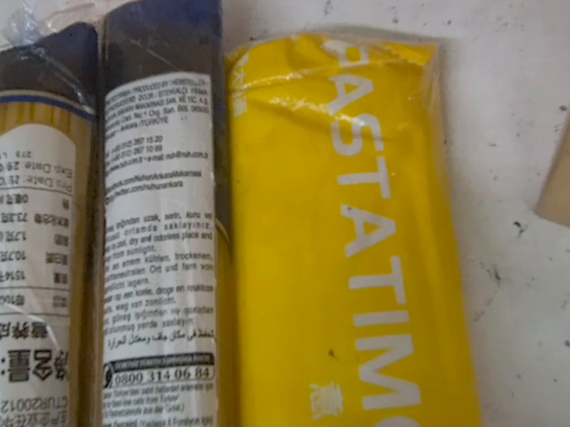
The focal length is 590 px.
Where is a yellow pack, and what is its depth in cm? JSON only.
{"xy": [358, 401], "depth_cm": 15.5}
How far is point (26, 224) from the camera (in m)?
0.168
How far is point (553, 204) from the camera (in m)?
0.172
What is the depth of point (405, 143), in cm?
18.0
